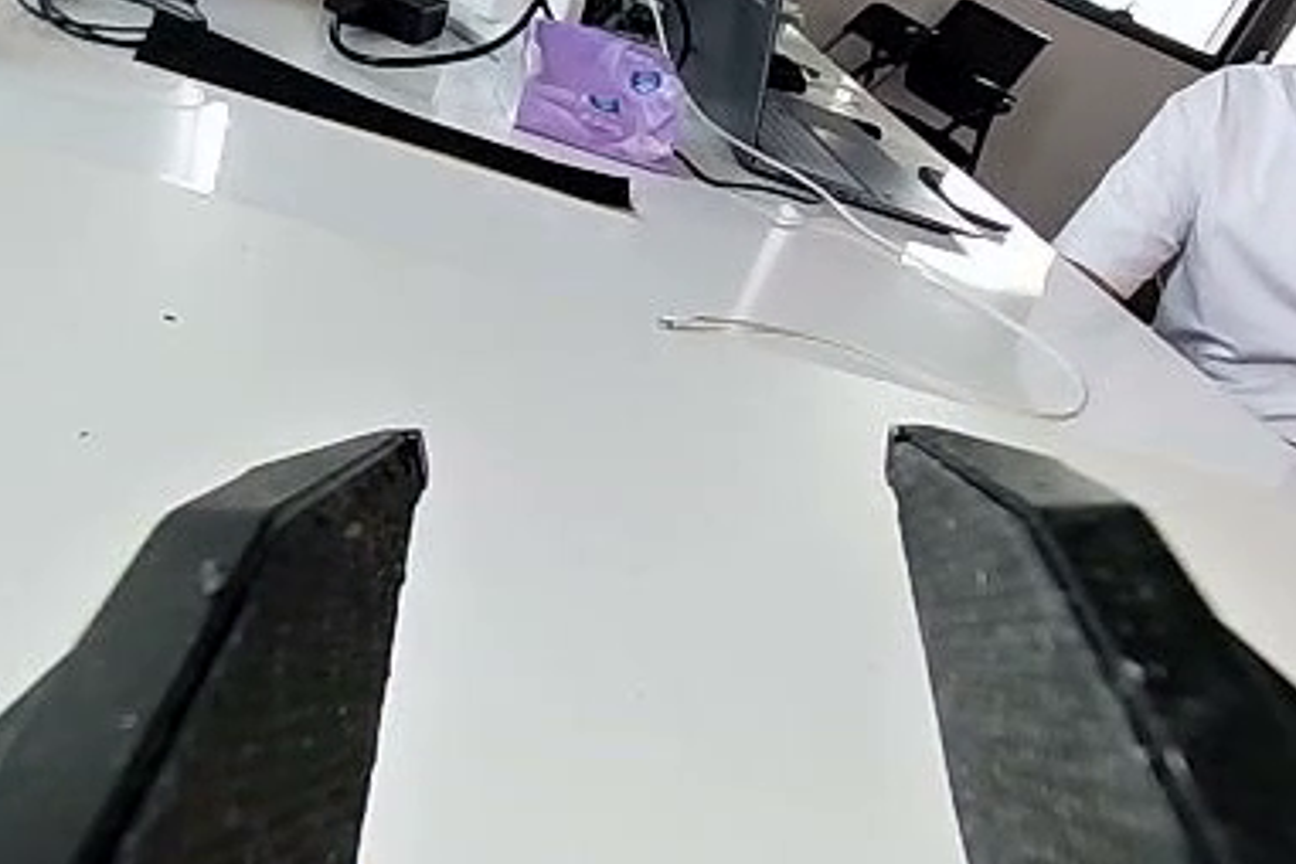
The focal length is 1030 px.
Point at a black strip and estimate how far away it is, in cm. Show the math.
Position in the image: (181, 49)
Opposite edges: (148, 35), (628, 196)
Apparent span = sqrt((628 - 148)^2 + (196 - 35)^2) = 506 px
Physical span ≈ 28.5 cm
Depth = focal length * physical span / apparent span = 1030 * 28.5 / 506 = 58.0 cm
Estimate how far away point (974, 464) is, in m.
0.084
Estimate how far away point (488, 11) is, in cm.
82.9
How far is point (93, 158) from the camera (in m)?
0.434
